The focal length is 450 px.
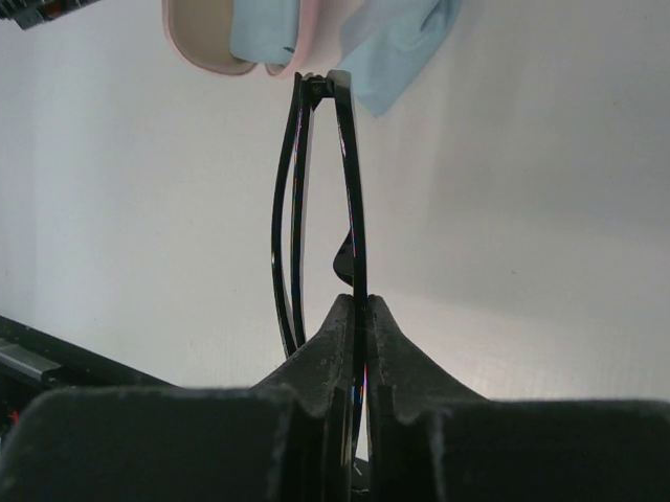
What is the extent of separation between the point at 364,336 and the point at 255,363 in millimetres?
237

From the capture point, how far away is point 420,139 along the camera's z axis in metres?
0.254

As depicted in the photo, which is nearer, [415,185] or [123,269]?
[415,185]

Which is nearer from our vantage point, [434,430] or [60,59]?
[434,430]

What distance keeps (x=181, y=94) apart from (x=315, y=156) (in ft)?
0.421

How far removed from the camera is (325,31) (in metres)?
0.279

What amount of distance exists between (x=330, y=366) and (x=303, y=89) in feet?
0.253

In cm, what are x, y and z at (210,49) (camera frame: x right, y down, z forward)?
(-7.5, -12.3, 27.8)

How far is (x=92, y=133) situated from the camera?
39.8cm

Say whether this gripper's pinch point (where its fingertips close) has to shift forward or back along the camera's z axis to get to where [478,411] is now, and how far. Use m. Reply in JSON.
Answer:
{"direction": "back", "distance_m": 0.116}

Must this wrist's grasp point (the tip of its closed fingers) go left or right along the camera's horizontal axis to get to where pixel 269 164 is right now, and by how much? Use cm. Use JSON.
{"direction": "left", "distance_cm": 5.2}

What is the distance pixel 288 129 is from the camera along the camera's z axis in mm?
146

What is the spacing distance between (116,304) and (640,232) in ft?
1.279

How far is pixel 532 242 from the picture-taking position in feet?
0.749

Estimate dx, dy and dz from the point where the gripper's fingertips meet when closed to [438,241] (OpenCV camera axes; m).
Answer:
(0.050, -0.023, 0.104)

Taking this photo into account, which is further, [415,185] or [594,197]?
[415,185]

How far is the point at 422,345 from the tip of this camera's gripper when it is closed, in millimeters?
128

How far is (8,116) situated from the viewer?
45.8 centimetres

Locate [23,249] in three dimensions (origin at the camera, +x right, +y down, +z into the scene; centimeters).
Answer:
(-30.7, -0.2, 46.4)

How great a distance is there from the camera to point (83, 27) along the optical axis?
39.3 cm

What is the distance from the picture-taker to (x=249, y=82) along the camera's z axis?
31.1 centimetres

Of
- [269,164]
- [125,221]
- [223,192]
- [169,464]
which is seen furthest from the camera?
[125,221]

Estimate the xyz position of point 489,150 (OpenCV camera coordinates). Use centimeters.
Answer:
(8.3, -5.4, 23.5)

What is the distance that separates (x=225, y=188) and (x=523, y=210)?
0.204 metres

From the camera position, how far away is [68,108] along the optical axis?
1.348ft

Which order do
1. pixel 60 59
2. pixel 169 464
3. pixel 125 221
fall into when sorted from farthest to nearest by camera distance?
pixel 60 59
pixel 125 221
pixel 169 464

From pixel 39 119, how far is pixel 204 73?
0.208 meters
